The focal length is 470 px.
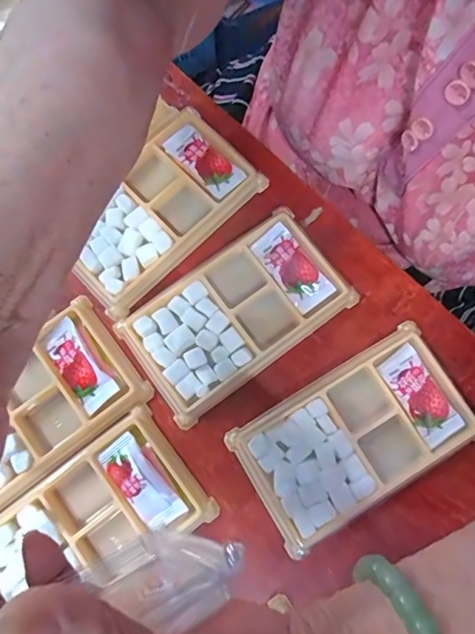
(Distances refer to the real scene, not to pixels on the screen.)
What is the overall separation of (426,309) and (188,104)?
216 mm

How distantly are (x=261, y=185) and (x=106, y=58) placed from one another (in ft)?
0.455

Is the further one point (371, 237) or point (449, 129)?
point (371, 237)

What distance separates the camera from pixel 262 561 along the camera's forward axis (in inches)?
10.85

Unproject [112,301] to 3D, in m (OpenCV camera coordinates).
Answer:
(-0.079, -0.010, 0.292)

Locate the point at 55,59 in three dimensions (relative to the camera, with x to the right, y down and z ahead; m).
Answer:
(-0.074, -0.105, 0.189)

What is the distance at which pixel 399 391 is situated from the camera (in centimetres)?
28.1

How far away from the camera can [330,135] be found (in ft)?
1.044

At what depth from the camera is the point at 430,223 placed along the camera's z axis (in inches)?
12.76

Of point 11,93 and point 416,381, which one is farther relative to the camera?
point 416,381

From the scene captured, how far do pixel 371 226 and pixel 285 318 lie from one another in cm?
14.7

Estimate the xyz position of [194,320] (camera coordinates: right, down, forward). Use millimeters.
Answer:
(-27, 2, 293)

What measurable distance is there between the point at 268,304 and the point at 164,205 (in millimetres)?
97

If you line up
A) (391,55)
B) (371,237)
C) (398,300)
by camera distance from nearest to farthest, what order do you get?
(391,55), (398,300), (371,237)

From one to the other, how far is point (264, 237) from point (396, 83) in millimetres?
120

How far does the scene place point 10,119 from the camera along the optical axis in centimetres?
17.2

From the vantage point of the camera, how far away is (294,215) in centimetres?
31.5

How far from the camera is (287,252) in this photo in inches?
11.75

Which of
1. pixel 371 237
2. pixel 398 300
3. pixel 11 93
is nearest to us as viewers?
pixel 11 93

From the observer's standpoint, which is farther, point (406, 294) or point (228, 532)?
point (406, 294)

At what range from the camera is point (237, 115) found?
48.6cm

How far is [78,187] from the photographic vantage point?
19.1cm

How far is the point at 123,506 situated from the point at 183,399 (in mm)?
69
